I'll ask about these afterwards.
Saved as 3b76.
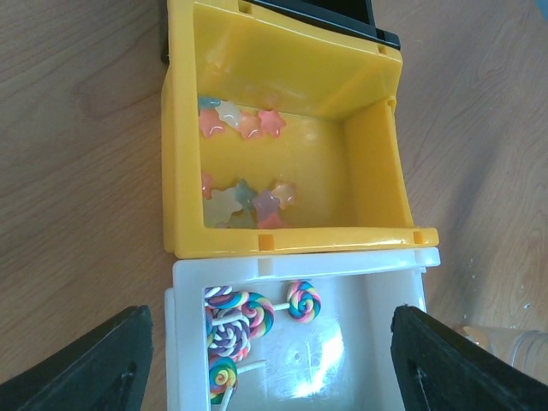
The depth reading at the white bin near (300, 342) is 21.5 centimeters.
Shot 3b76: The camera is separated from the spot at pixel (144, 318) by 9.0 centimeters.
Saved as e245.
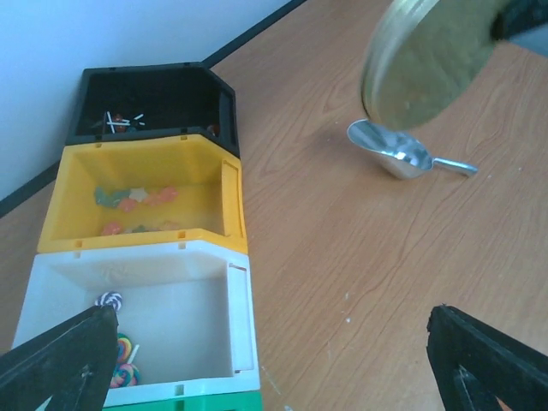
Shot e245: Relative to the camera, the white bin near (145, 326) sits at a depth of 32.8 centimeters.
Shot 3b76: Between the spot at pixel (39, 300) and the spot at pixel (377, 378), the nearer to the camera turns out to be the spot at pixel (39, 300).
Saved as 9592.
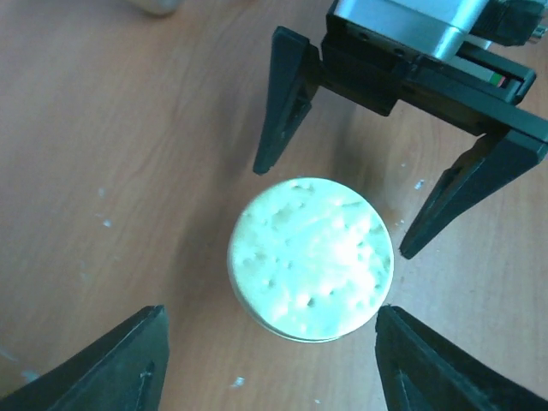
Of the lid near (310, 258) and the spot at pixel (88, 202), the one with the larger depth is the spot at pixel (88, 202).
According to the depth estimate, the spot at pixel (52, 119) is 25.7 centimeters from the camera.
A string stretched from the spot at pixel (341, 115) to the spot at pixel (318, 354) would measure 18.6 centimeters.
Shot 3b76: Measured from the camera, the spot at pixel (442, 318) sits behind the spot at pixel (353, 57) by 9.4 centimeters.
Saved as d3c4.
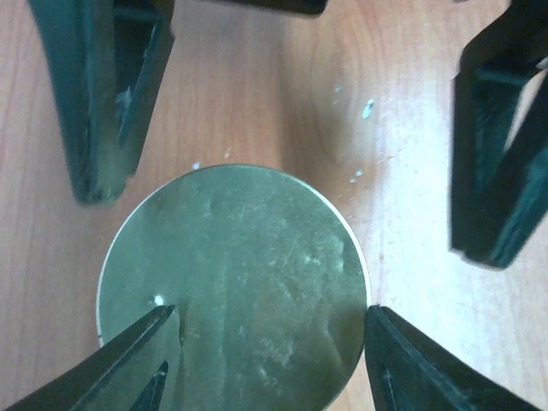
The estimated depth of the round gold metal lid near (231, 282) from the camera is 9.6 centimeters.
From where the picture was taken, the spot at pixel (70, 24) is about 6.2 centimeters away.
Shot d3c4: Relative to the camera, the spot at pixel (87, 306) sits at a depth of 16.3 centimeters.
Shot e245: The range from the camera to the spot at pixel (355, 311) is 34.2 centimeters.
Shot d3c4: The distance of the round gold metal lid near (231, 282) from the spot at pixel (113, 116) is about 5.3 centimeters.
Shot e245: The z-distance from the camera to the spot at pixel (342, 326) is 33.4 centimeters.
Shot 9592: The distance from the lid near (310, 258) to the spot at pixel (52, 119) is 22.9 centimeters.
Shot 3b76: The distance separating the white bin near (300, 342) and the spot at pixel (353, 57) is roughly 17.8 centimeters.
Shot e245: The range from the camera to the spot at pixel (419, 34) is 14.4 centimeters.
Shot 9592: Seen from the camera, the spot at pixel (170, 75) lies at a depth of 28.0 centimeters.
